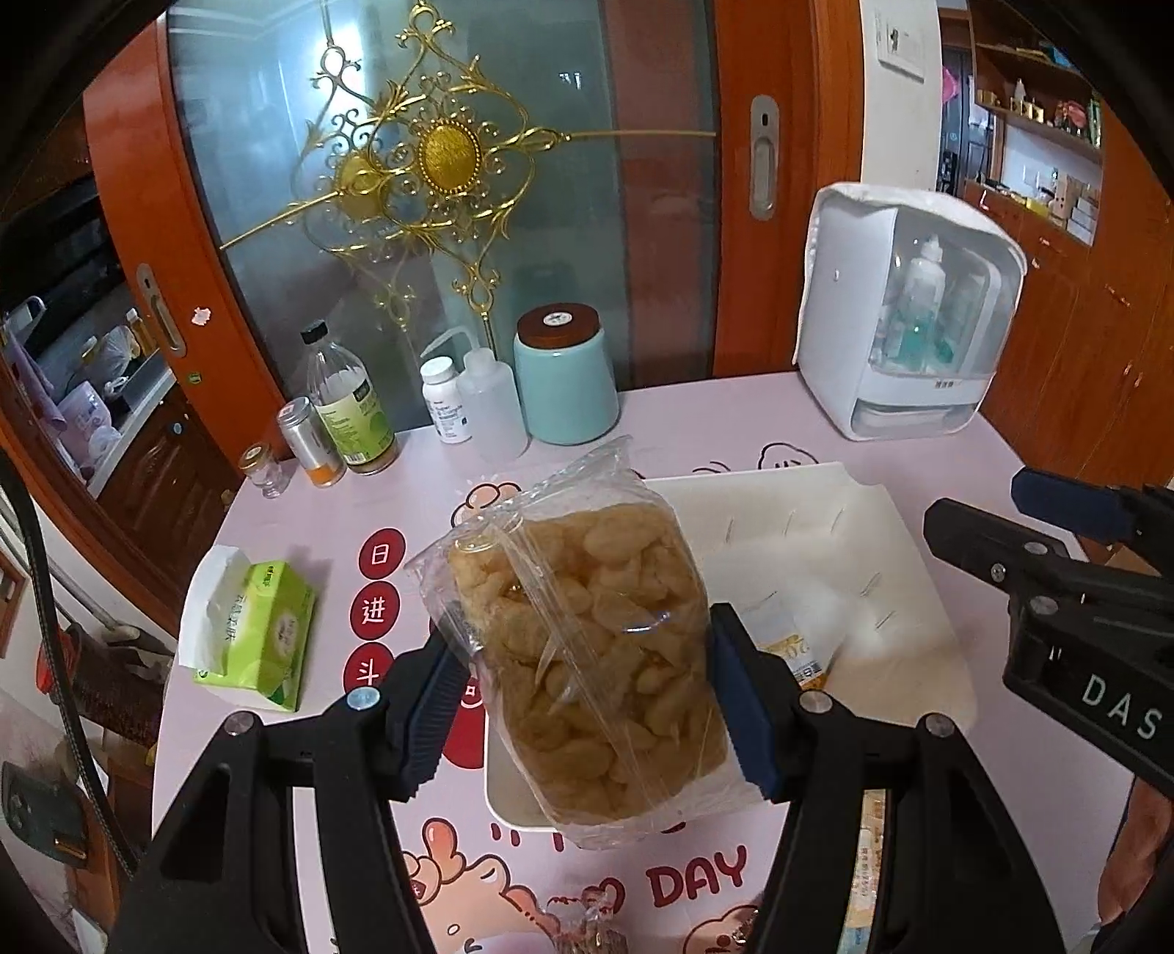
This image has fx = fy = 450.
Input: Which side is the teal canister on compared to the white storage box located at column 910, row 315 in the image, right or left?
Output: Left
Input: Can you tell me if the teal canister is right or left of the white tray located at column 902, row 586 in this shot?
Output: Left
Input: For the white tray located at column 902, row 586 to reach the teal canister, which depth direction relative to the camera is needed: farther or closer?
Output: Farther
